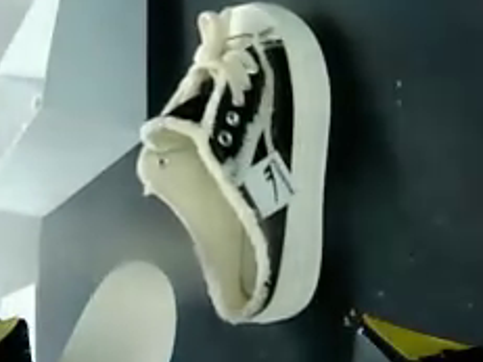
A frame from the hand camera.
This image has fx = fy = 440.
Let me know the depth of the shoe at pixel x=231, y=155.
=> 281 mm
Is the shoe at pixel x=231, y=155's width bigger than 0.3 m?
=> No
